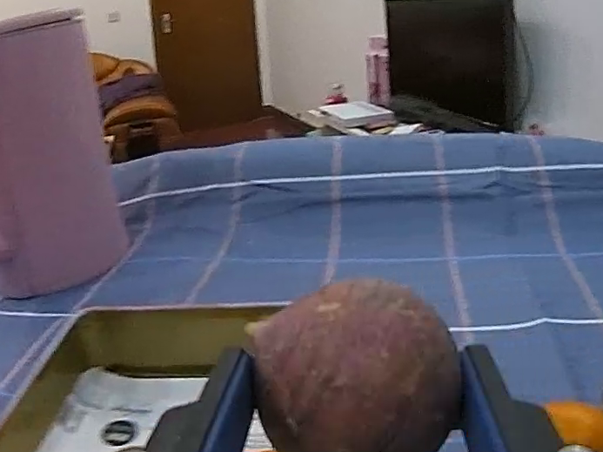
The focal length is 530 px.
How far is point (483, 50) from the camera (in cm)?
165.4
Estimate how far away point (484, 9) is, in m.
1.590
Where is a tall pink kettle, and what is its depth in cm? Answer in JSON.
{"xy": [3, 98], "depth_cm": 31.1}
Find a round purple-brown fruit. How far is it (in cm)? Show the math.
Position in the image: (357, 361)
Edges: (256, 400), (460, 371)
Size in the image = √((460 - 256)² + (400 - 371)²) = 206 px
Real size ≈ 4.2 cm
Depth = focal length × real size / size in the image = 530 × 4.2 / 206 = 10.8 cm
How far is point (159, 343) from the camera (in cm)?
26.6
